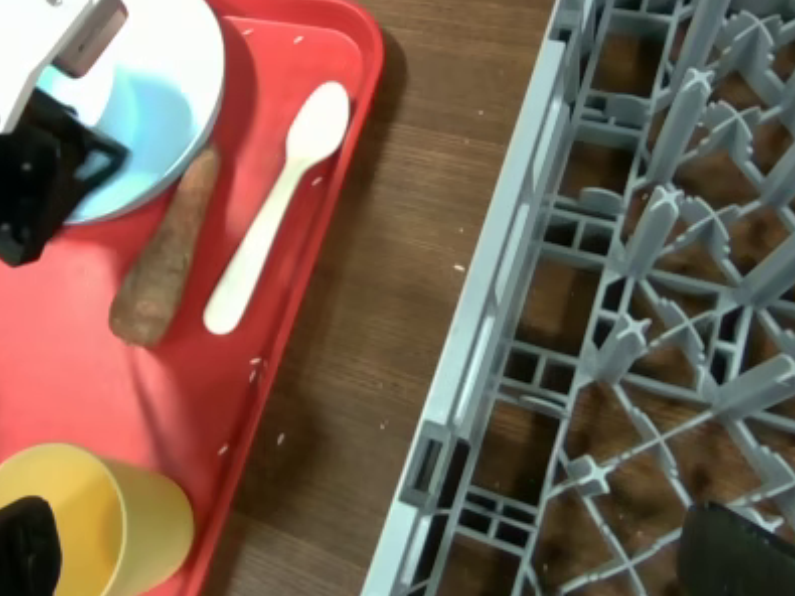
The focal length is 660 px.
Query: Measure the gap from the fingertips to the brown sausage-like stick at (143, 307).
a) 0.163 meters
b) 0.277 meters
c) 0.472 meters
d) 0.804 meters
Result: b)
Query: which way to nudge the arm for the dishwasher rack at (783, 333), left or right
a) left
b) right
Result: b)
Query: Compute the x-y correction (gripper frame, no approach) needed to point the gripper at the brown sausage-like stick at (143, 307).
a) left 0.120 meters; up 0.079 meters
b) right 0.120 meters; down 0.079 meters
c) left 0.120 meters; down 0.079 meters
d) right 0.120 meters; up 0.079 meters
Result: c)
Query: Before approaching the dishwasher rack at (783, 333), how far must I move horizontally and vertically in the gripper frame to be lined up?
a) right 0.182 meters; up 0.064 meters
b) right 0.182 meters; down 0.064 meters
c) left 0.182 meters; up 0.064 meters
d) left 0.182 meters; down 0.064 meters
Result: b)
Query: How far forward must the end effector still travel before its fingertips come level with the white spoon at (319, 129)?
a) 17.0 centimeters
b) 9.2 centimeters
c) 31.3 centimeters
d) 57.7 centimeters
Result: c)
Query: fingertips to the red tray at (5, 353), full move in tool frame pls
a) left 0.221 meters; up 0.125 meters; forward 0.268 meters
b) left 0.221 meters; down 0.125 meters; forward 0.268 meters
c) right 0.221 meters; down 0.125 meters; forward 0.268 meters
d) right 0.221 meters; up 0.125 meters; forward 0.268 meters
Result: b)
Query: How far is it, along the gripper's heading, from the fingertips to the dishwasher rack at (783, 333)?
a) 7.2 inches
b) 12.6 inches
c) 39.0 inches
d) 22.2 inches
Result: a)
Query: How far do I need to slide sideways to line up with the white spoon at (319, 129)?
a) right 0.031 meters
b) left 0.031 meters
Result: b)
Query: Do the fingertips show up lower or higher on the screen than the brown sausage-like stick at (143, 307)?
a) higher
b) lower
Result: b)
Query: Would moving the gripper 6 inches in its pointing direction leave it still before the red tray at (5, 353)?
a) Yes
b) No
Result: a)
